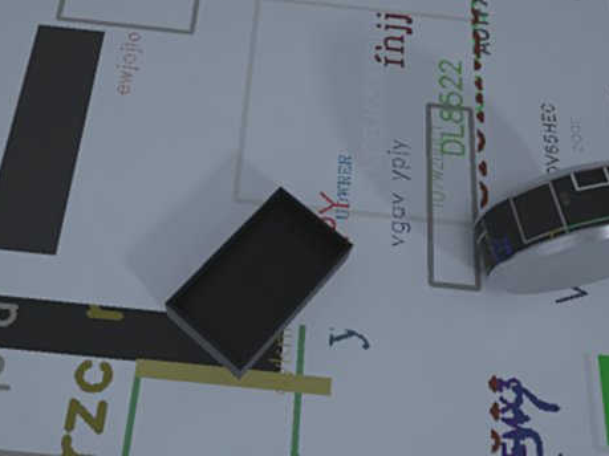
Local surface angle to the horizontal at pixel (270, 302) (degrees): 0
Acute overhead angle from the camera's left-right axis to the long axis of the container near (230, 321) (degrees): 50
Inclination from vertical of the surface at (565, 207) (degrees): 60
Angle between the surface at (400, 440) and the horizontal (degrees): 0
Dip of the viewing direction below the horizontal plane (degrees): 66
